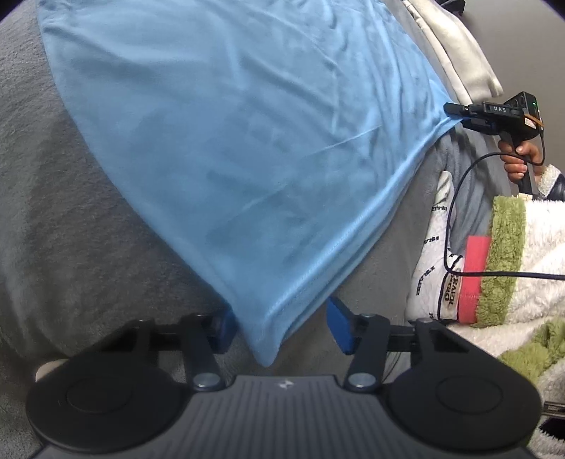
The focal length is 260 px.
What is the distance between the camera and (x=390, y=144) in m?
0.247

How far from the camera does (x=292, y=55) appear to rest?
7.28 inches

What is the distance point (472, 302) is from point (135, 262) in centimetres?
32.7

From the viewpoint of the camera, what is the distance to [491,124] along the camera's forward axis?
0.289m

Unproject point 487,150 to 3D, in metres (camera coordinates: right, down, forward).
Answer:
(0.508, -0.216, 0.482)

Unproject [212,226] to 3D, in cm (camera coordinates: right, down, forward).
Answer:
(-4.4, -0.7, 15.4)

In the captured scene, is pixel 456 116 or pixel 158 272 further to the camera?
pixel 456 116

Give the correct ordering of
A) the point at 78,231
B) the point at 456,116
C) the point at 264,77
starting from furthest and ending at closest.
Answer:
1. the point at 456,116
2. the point at 264,77
3. the point at 78,231

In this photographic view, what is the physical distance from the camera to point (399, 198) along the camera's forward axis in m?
0.254

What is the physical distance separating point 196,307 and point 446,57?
631 millimetres

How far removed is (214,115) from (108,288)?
12.4cm

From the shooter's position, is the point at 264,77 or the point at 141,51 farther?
the point at 264,77

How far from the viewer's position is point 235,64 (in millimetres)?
157

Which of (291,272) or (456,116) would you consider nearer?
(291,272)

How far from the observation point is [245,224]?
6.50 inches

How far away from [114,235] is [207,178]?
0.214 feet

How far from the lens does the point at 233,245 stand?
16.1 cm

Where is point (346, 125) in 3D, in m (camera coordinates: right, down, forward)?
(0.056, -0.100, 0.215)

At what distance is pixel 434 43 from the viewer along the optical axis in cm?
37.7

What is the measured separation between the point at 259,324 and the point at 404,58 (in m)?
0.398

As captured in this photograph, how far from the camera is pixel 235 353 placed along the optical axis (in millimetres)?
163

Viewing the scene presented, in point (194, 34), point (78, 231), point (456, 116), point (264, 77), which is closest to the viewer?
point (78, 231)

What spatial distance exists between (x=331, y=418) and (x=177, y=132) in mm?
158
